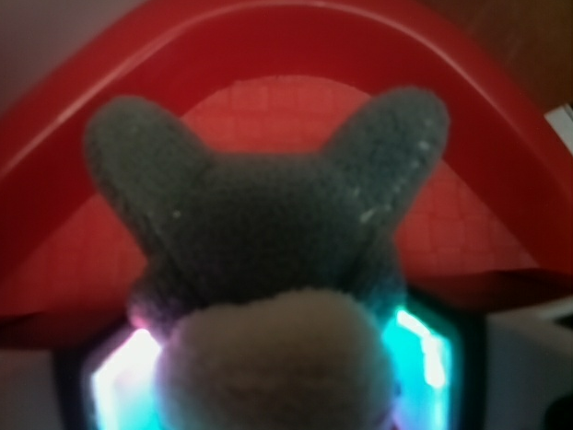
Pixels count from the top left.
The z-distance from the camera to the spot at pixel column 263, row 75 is 6.7 cm.
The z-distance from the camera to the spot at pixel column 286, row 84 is 6.8 cm.
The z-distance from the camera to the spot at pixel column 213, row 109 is 6.6 cm.
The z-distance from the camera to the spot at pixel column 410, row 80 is 6.6 cm.
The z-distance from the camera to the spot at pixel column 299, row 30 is 6.1 cm.
